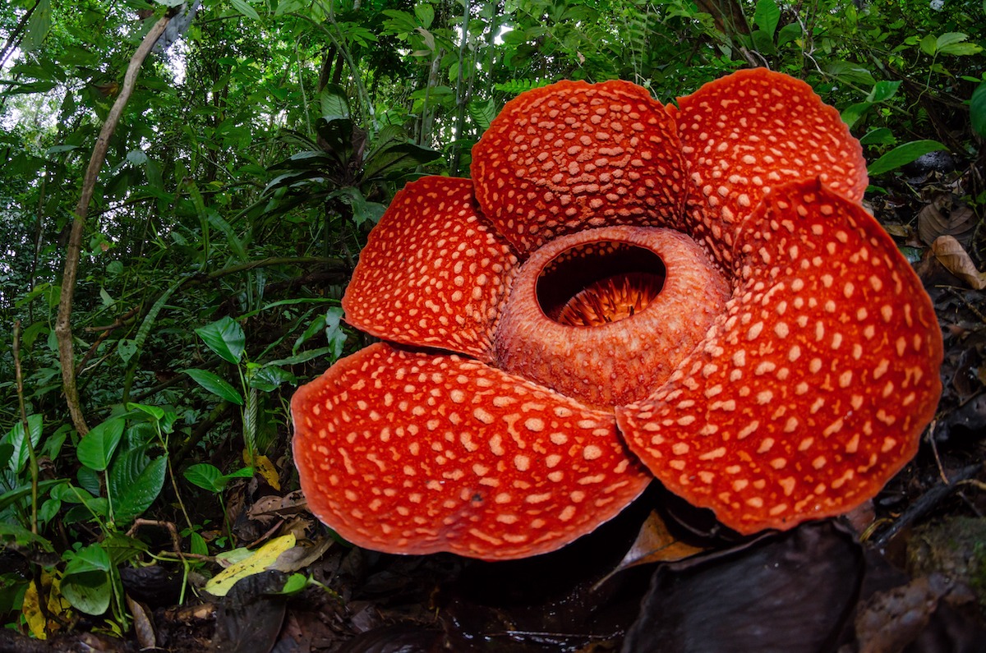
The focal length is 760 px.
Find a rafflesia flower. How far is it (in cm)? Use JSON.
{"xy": [622, 330], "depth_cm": 89.8}
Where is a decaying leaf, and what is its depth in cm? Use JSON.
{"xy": [654, 545], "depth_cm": 76.7}
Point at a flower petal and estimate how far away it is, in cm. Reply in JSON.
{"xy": [453, 459], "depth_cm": 85.0}
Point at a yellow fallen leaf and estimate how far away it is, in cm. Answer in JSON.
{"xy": [250, 565], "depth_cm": 97.8}
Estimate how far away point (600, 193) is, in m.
1.047
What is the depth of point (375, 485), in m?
0.853
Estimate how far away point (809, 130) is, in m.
0.935
